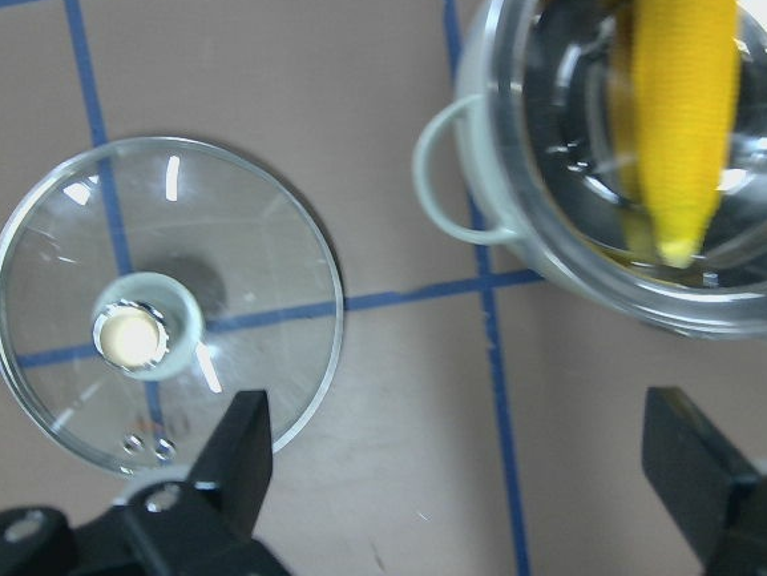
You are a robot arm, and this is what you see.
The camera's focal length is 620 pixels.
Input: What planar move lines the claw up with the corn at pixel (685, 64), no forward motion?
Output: right 4.8 in, up 3.9 in
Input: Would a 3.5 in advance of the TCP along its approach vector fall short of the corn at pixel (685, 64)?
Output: yes
